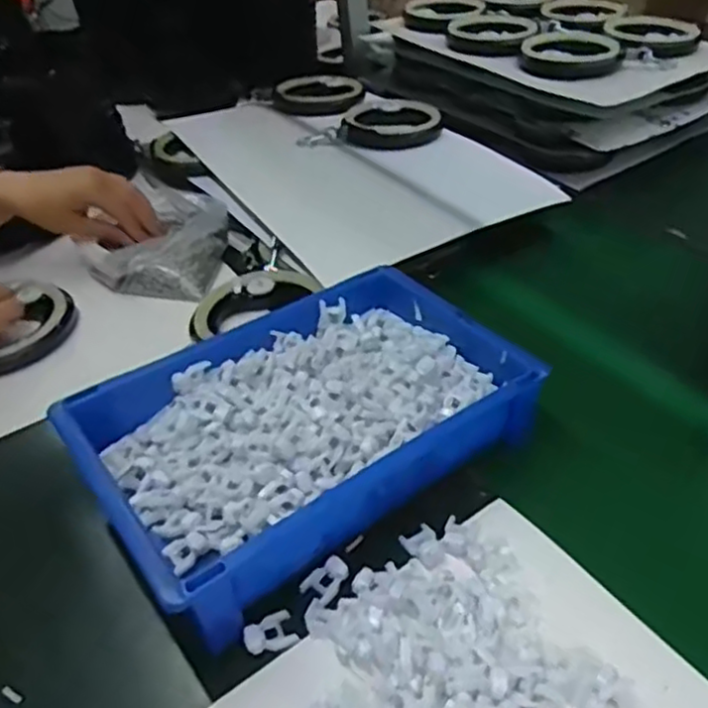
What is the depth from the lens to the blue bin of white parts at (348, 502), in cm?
51.1
